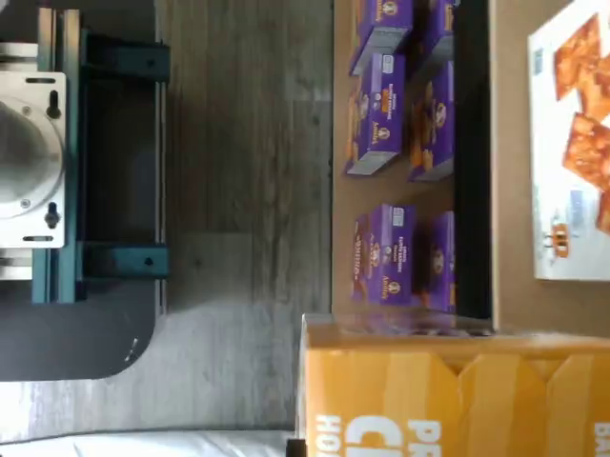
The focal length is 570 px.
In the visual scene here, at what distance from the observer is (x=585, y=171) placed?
27.5 centimetres

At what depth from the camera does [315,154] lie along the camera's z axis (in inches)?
42.02

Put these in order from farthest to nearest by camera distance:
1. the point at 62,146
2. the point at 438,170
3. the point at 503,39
1. the point at 438,170
2. the point at 62,146
3. the point at 503,39

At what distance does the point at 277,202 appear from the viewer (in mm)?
1053

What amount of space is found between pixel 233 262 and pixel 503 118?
75.3cm

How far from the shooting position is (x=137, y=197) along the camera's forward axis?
702mm

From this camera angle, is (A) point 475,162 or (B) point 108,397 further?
(B) point 108,397

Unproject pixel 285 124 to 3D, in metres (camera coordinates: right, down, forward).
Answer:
(-0.051, -0.213, 1.066)

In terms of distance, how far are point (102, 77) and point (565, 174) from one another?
560mm

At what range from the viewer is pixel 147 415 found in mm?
992

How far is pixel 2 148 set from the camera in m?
0.52

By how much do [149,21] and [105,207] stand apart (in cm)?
23.6

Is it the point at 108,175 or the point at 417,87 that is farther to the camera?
the point at 417,87

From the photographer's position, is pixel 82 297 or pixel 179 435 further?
pixel 179 435

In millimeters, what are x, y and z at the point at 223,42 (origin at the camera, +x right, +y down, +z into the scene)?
(-166, -363, 1066)

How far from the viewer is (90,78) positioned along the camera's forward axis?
26.81 inches

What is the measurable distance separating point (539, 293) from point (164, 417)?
82.0 centimetres

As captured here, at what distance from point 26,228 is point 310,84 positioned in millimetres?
619

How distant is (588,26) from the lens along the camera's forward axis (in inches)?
10.84

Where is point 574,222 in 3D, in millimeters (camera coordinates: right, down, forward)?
(129, -8, 286)

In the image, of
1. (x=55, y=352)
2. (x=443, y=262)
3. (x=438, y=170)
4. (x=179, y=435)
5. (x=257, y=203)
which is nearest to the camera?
(x=55, y=352)

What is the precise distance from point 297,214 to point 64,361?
1.640 feet

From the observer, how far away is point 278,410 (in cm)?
102.0
